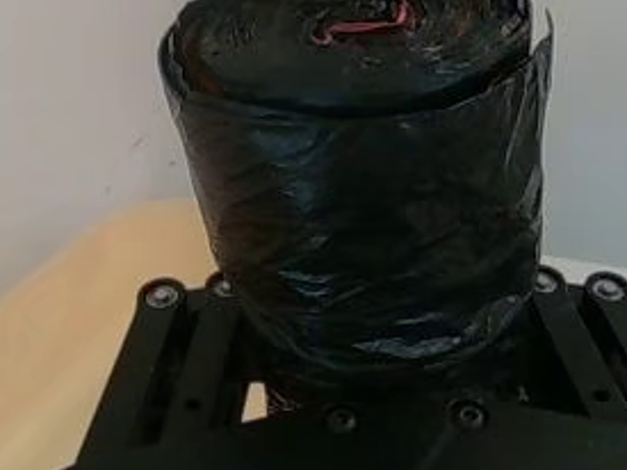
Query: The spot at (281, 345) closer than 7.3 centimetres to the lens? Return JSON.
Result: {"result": false}
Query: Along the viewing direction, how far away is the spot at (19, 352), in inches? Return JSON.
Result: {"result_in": 20.1}
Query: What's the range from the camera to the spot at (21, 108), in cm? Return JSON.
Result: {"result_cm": 58.2}
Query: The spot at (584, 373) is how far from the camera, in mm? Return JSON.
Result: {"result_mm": 134}
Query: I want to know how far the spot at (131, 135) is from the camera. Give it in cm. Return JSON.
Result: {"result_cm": 70.7}
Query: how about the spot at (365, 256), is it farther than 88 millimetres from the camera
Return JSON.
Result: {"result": true}
